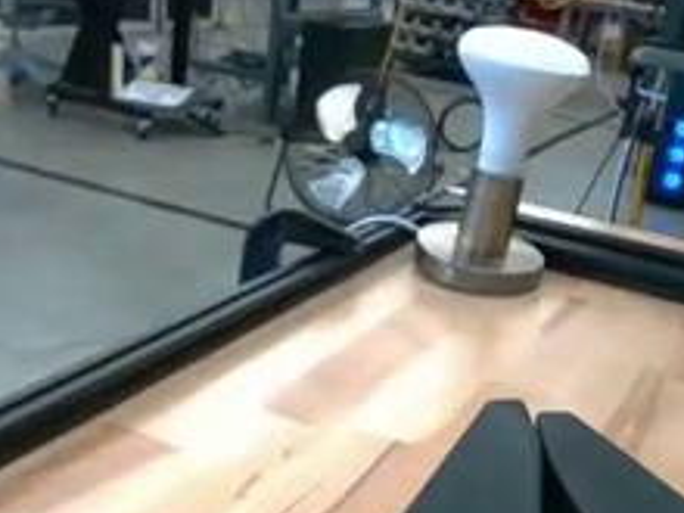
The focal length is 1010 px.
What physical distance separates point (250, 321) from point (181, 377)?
2.30 inches

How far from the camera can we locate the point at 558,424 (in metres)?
0.099

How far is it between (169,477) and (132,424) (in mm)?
36

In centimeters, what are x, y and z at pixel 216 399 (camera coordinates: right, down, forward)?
(-4.8, 5.6, 40.4)

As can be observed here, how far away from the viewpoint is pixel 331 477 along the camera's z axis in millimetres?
365

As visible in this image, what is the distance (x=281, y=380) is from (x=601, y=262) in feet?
0.738

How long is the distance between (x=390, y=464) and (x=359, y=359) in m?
0.077

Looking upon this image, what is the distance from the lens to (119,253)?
240.7 cm

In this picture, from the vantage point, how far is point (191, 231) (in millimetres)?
2554

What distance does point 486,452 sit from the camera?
0.091 m

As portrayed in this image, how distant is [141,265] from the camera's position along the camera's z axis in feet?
7.713

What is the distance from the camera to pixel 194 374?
1.373ft

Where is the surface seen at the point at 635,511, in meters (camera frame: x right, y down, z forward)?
(0.023, 0.020, 0.077)

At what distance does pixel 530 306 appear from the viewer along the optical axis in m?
0.505

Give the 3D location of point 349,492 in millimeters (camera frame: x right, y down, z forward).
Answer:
(3, 84, 358)

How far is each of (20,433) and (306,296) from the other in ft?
0.541

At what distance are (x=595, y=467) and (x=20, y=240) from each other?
244.3 centimetres

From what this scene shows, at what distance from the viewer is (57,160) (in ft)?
9.495
